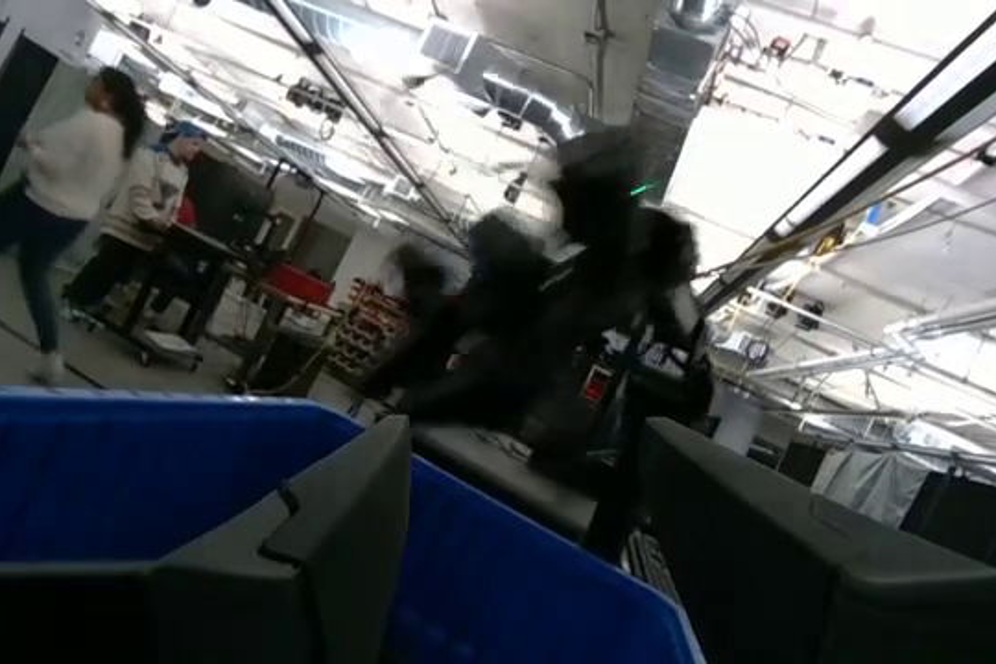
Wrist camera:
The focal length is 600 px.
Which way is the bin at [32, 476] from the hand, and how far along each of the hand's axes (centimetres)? left by 26.4 cm, then down by 13.5 cm, then forward by 19.4 cm
